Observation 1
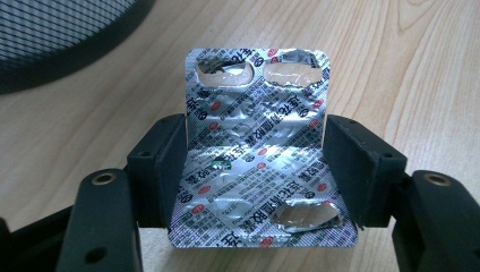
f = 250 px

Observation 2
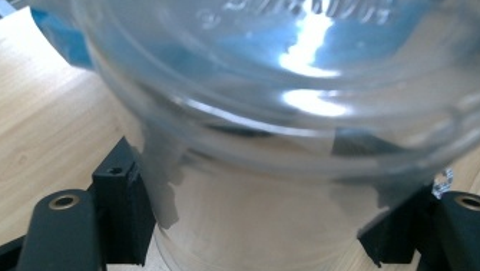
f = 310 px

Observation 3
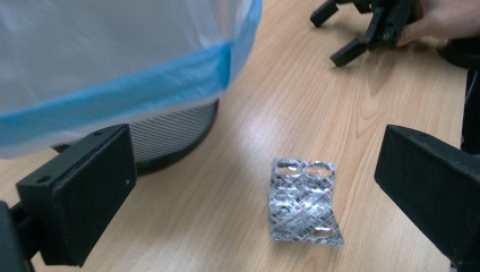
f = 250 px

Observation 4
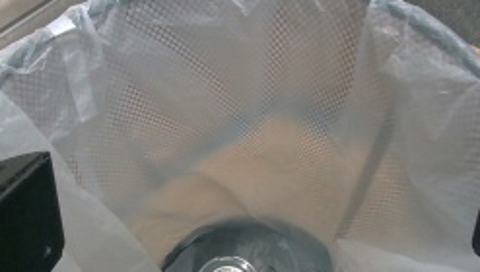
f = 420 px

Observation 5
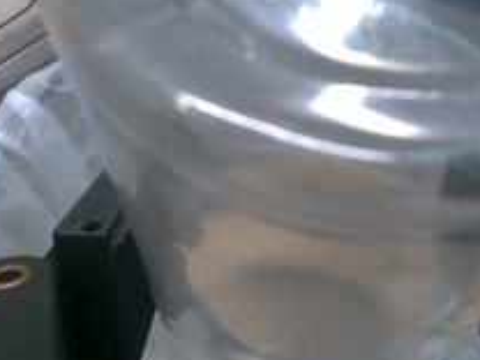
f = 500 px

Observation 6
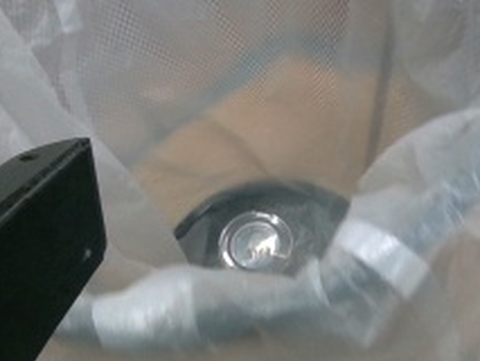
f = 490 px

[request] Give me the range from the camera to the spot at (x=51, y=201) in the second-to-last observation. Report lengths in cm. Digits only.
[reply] 23.1
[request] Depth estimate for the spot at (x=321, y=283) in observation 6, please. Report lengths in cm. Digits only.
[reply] 11.5
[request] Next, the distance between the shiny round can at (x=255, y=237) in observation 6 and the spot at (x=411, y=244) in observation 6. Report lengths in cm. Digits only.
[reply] 30.6
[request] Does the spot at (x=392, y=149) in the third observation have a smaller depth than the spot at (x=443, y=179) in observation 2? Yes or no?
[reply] Yes
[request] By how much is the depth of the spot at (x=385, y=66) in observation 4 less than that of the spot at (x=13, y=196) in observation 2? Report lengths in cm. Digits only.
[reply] 3.9
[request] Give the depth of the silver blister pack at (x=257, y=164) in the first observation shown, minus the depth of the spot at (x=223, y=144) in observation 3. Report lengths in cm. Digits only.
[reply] -18.2
